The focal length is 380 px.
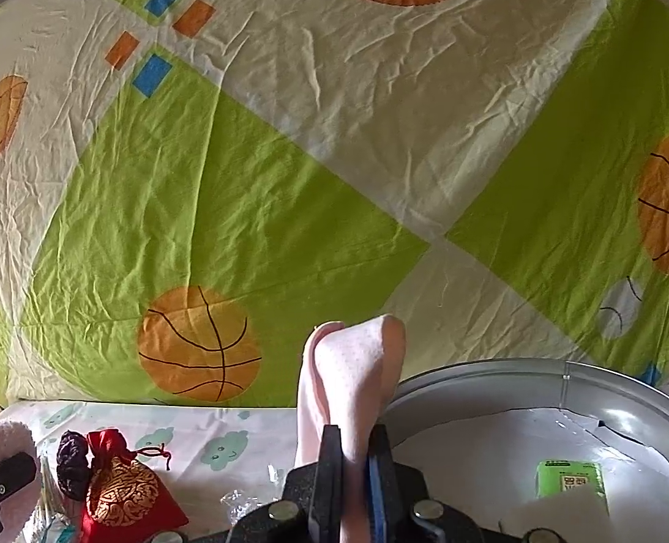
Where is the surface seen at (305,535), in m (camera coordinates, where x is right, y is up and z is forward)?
(-0.007, -0.056, 0.065)

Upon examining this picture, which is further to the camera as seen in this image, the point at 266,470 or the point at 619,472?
the point at 266,470

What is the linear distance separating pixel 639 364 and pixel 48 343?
2.489 feet

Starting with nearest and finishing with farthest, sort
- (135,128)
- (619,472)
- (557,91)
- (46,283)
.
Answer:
(619,472) < (557,91) < (135,128) < (46,283)

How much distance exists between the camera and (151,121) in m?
0.327

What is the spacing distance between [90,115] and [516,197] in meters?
0.452

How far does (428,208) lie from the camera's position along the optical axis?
323 millimetres

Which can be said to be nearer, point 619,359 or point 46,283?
point 619,359

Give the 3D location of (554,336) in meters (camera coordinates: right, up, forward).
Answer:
(0.234, -0.061, 0.346)

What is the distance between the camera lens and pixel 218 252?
34.2cm

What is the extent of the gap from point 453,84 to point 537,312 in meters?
0.240

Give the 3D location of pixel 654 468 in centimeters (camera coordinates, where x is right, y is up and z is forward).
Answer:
(25.9, -14.4, 18.8)

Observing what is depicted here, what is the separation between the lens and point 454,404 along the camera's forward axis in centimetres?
32.1

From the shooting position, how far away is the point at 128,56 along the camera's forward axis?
317 millimetres

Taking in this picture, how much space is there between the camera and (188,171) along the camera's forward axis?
0.332 meters

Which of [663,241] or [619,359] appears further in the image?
[619,359]

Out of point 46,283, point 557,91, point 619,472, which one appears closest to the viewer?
point 619,472

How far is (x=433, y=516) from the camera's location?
0.213 ft

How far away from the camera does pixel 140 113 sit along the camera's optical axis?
0.327 meters

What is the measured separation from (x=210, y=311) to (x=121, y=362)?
152 millimetres

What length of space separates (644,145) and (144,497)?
56.4 cm

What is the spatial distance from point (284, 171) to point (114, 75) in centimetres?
24.0

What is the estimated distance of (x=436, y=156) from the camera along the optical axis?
1.024ft
